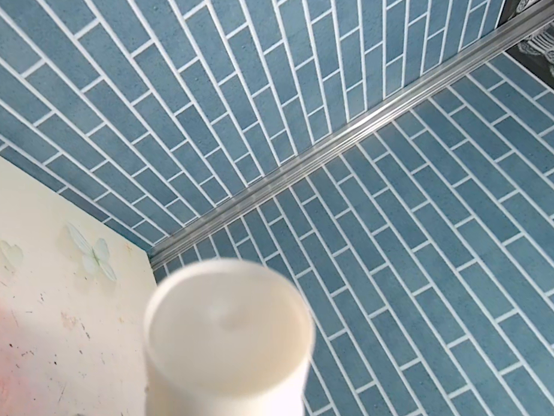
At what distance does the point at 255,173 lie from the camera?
84.7cm

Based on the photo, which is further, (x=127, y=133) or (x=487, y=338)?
(x=487, y=338)

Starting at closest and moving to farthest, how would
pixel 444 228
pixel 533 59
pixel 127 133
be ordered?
pixel 127 133
pixel 444 228
pixel 533 59

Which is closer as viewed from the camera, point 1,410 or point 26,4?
point 1,410

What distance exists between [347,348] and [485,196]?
1.160 ft

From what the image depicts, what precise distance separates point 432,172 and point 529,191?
0.15m

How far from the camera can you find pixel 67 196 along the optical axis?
63.9 cm

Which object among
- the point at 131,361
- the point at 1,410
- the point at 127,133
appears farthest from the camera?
the point at 127,133

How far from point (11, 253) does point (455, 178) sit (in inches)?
29.33

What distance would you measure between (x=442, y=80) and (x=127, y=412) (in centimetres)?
80.5

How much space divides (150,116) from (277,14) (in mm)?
232

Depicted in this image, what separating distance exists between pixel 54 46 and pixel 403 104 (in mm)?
668

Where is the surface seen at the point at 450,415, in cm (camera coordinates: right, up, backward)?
(26.1, -30.0, -66.4)

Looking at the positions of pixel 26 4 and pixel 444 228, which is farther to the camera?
pixel 444 228

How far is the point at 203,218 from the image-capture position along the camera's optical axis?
0.86 m

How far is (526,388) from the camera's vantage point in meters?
0.66

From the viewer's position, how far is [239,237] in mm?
856

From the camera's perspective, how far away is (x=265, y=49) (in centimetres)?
62.2

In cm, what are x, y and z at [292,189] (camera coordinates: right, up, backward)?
(2.4, 3.2, -87.2)

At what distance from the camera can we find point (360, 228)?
2.656ft

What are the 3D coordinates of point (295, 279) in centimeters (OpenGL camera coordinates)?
(2.8, -13.3, -79.7)

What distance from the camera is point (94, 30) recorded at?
46.8 cm

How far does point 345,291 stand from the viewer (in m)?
0.77
